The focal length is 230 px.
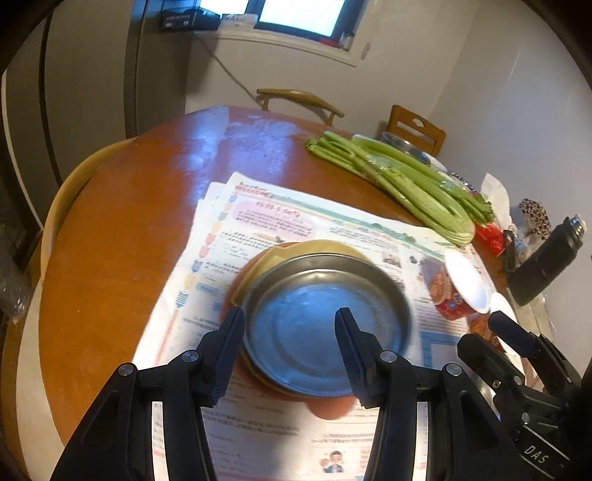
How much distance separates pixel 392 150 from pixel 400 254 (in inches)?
12.84

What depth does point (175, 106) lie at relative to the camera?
3.003 feet

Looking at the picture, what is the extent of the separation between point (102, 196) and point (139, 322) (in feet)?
0.70

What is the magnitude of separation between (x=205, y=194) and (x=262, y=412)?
0.27 meters

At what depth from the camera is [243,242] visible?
0.26m

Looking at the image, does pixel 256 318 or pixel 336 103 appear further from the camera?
pixel 336 103

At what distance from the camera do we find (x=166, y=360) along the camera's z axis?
154 millimetres

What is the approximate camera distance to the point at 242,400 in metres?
0.15

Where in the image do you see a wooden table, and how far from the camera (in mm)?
[122,222], 225 mm

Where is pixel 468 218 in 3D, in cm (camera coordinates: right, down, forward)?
(36.7, -7.2, 36.6)

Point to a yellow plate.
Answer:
(315,247)

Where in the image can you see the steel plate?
[322, 329]

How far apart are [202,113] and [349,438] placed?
0.70m

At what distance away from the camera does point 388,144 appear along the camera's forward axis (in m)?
0.54

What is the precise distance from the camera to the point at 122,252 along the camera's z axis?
0.662ft

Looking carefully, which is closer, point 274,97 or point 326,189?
point 326,189

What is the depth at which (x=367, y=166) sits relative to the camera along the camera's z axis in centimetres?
42.6

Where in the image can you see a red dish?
[329, 409]

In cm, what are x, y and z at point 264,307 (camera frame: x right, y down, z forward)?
(-2.4, 4.7, 19.1)

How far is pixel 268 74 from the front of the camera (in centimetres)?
98.7
